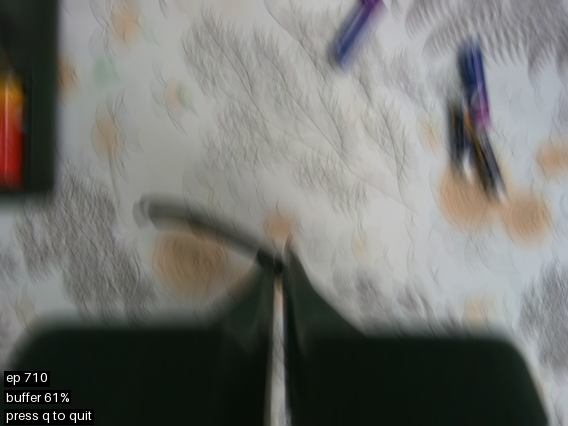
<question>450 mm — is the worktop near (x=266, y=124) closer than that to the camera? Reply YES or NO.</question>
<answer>YES</answer>
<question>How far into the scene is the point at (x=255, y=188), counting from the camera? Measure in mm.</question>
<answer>About 193 mm</answer>
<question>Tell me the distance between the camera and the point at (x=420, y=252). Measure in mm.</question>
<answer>About 210 mm</answer>
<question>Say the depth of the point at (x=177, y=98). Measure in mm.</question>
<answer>About 181 mm</answer>
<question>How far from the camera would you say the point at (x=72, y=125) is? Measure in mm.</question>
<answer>About 177 mm</answer>
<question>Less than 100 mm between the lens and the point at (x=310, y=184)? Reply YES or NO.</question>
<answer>NO</answer>
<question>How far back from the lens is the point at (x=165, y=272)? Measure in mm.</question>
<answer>About 194 mm</answer>
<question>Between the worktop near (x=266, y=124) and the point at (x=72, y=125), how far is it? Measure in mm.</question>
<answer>About 100 mm</answer>
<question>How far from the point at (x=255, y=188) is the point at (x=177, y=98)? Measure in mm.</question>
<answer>About 62 mm</answer>
